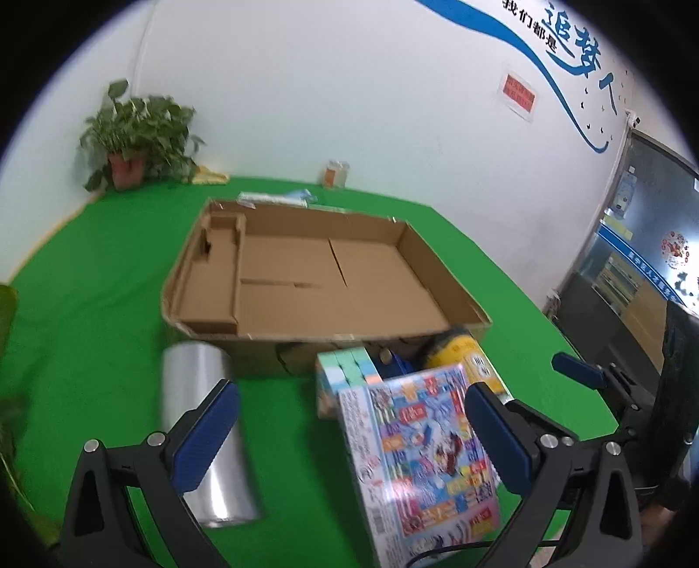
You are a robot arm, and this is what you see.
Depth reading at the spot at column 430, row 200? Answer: 116.5 cm
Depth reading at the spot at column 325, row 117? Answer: 82.8 cm
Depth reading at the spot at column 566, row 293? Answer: 195.2 cm
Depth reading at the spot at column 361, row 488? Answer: 16.9 cm
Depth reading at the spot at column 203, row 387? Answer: 18.8 cm
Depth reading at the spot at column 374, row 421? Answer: 19.9 cm
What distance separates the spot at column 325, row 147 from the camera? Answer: 90.7 cm
